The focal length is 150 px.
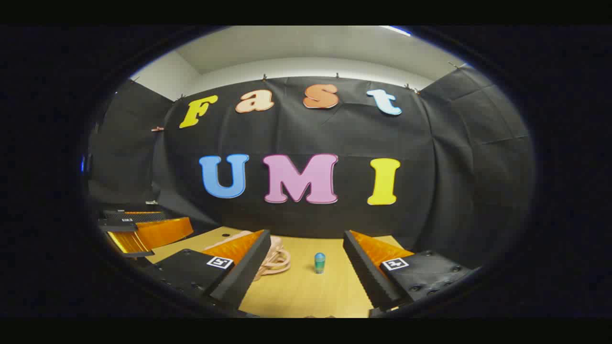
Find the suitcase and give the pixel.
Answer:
(272,258)

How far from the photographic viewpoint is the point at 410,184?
0.644 meters

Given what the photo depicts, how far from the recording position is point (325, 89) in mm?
626

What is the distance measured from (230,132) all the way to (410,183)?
1069 millimetres

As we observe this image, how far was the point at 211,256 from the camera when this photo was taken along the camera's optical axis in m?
0.066

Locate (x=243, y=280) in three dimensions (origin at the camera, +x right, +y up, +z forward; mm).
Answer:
(-40, -69, 62)

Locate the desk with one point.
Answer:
(301, 291)

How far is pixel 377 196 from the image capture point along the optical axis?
67.0 cm

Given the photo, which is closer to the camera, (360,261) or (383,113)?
(360,261)

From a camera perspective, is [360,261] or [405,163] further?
[405,163]

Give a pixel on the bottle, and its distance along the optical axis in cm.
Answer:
[320, 263], 39.7 cm

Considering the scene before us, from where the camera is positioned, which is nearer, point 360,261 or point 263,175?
point 360,261

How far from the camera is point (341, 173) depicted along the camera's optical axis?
2.176 feet

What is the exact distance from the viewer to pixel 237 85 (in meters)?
0.654

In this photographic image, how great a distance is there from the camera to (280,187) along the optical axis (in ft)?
2.270

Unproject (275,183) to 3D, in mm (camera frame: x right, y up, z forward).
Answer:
(-150, -1, 690)

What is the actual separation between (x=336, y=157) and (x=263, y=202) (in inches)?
17.39

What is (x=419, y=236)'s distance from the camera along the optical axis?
2.212 feet

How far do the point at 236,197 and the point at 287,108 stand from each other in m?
0.596

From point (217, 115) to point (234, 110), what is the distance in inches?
5.23
